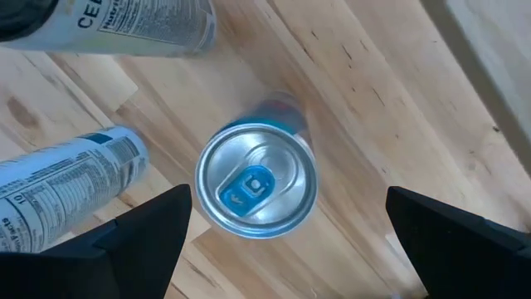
[request] Find the left/right offset of the can at pixel (255,178) relative to the tips of the gripper.
[reply] 1.7 cm left
[request] Report the can at pixel (255,178)'s offset above or below the gripper's aim line in the end effector's frame.
[reply] 0.6 cm up
